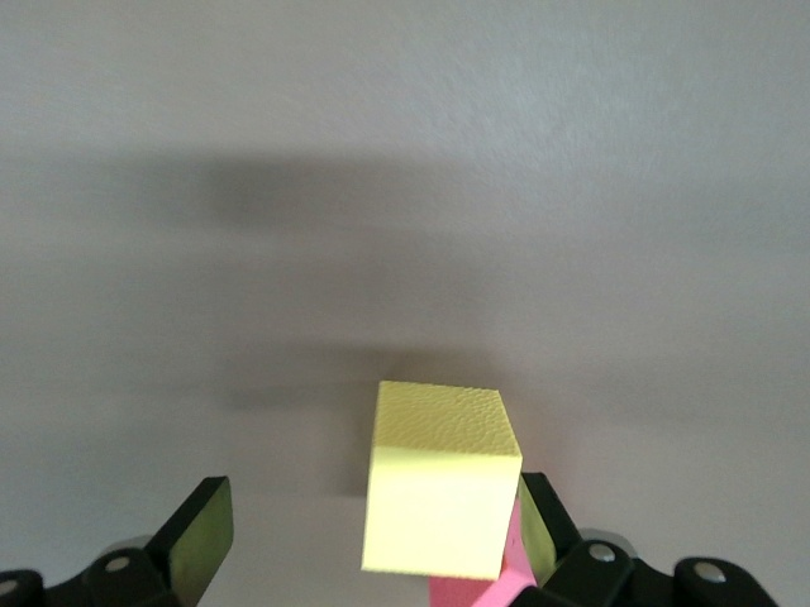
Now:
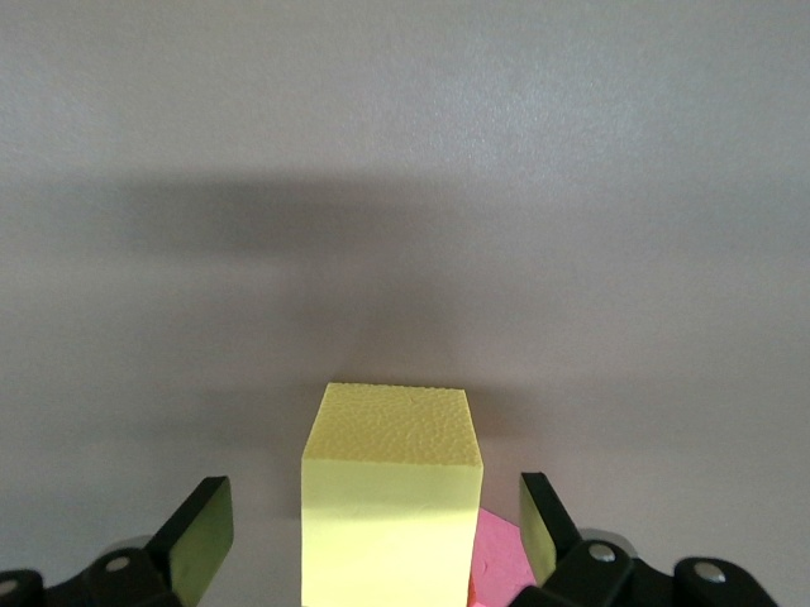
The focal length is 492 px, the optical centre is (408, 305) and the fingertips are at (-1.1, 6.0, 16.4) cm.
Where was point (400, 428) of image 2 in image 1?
[449, 422]
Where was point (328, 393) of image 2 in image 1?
[383, 390]
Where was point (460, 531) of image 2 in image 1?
[501, 509]
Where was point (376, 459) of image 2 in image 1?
[434, 449]
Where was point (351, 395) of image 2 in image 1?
[403, 392]
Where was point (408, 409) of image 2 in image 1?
[453, 406]
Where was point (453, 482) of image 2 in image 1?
[499, 469]
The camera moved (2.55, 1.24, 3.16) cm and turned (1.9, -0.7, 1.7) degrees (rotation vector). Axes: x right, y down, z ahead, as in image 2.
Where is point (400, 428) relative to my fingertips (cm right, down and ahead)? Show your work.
Match in image 1: (449, 422)
Lens distortion: small
With the camera's turn undone = (449, 422) rotated by (-1.9, 0.7, -1.7) degrees = (459, 438)
Shift in x = 459 - 400 = 59 px
Pixels from centre = 459 - 408 = 51 px
Depth = (focal length * move right - pixels from centre * move ahead) / shift = (492 * 2.55 - 51 * 3.16) / 59 = (1254.6 - 161.16) / 59 = 1093.44 / 59 = 18.5 cm
Right of the camera = (x - centre x) * depth / focal length = (400 - 408) * 18.5 / 492 = -0.3 cm
Down from the camera = (y - centre y) * depth / focal length = (428 - 305) * 18.5 / 492 = 4.6 cm
Offset = (right, down, depth) - fingertips = (-0.3, 4.6, 18.5) - (-1.1, 6.0, 16.4) = (0.8, -1.4, 2.1) cm
If I closed now, would that point be between the fingertips? no
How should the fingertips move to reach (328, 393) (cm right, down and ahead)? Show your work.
Match in image 1: (383, 390)
Lens distortion: small
With the camera's turn undone = (383, 390) rotated by (-1.9, 0.7, -1.7) degrees = (392, 407)
Shift in x = 392 - 328 = 64 px
Pixels from centre = 392 - 408 = -16 px
Depth = (focal length * move right - pixels from centre * move ahead) / shift = (492 * 2.55 - (-16) * 3.16) / 64 = (1254.6 - (-50.56)) / 64 = 1305.16 / 64 = 20.4 cm
Right of the camera = (x - centre x) * depth / focal length = (328 - 408) * 20.4 / 492 = -3.3 cm
Down from the camera = (y - centre y) * depth / focal length = (393 - 305) * 20.4 / 492 = 3.6 cm
Offset = (right, down, depth) - fingertips = (-3.3, 3.6, 20.4) - (-1.1, 6.0, 16.4) = (-2.2, -2.4, 4.0) cm
If I closed now, would that point be between the fingertips? no
